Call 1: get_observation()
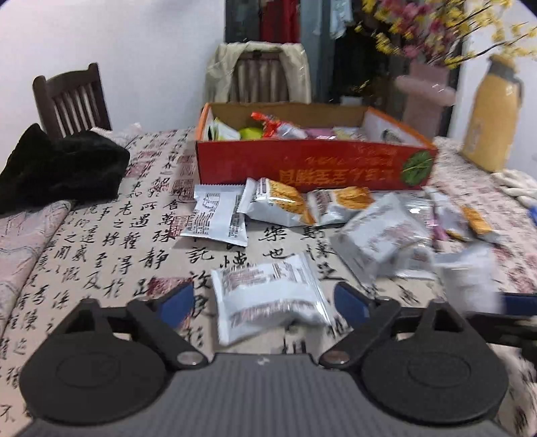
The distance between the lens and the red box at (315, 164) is 271 mm.
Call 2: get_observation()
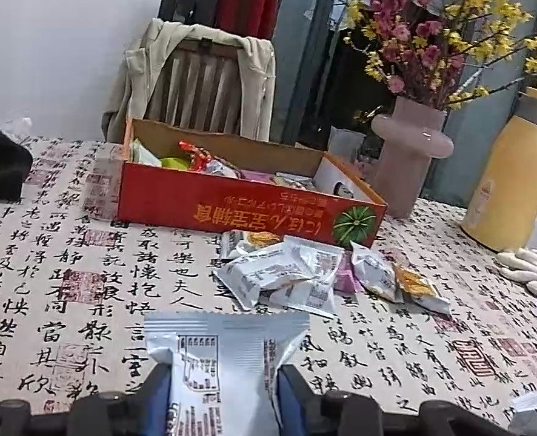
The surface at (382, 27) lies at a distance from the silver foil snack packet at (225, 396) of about 656 mm.
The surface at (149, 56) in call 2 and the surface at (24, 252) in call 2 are 1135 mm apart.
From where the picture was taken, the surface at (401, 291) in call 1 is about 181 mm away.
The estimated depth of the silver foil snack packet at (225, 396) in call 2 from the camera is 130 mm.
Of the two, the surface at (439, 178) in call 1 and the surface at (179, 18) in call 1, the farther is the surface at (179, 18) in call 1.
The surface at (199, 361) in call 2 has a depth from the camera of 137 mm.
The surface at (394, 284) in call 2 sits 482 mm from the camera.
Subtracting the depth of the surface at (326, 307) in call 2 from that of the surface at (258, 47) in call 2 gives 1001 mm.
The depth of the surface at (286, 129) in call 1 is 348 mm.
